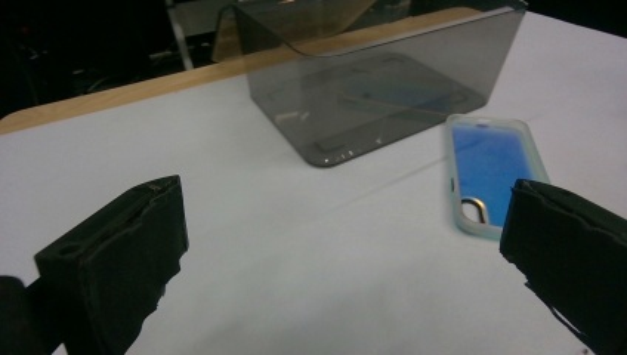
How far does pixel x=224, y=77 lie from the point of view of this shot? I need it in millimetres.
Around 432 millimetres.
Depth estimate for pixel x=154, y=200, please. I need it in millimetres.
I'd estimate 73 millimetres.
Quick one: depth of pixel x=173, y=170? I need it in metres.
Roughly 0.282 metres from the viewpoint.
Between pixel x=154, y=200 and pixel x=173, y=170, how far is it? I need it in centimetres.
Roughly 22.6 centimetres.
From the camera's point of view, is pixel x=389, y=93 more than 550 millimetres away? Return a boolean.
False
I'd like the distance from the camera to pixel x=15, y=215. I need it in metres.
About 0.249 metres.
